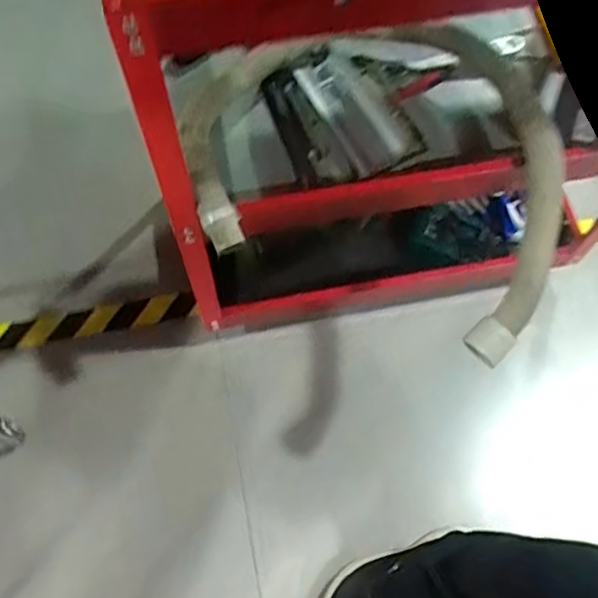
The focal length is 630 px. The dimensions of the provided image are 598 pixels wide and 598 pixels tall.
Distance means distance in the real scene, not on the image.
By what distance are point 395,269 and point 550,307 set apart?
263mm

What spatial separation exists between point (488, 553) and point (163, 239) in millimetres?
606

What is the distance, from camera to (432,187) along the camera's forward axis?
0.635 meters

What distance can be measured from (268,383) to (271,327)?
9.8 centimetres

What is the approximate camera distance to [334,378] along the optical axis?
98.7cm

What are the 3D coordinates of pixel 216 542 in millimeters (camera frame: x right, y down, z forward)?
(-129, 383, 986)

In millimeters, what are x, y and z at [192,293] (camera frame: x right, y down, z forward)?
(-168, -9, 987)

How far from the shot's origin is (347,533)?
959 millimetres

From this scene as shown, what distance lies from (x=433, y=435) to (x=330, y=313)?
258mm

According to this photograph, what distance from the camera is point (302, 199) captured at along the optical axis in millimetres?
620

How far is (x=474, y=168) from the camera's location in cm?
63.2

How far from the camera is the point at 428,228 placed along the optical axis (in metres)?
0.899

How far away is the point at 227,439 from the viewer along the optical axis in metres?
1.027

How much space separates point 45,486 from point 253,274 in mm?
485

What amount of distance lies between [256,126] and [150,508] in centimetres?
65.9

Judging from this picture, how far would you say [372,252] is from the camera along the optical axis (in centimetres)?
91.9

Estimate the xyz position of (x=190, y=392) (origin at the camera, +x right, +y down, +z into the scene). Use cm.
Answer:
(-17.7, 15.3, 102.6)

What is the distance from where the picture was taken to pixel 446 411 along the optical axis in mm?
993
